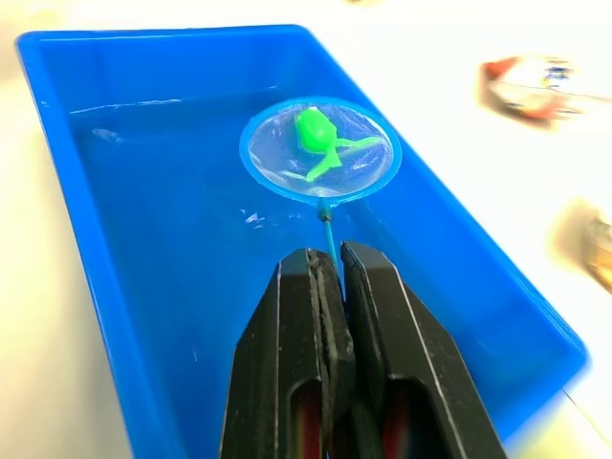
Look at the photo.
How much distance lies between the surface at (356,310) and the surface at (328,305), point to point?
about 0.005 m

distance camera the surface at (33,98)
about 0.190 m

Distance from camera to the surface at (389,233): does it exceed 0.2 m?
yes

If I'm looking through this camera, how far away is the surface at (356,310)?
about 0.069 m

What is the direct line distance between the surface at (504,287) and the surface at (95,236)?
about 0.198 m

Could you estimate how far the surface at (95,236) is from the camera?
about 0.148 m

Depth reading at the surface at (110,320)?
about 0.128 m

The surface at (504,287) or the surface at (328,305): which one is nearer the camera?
the surface at (328,305)

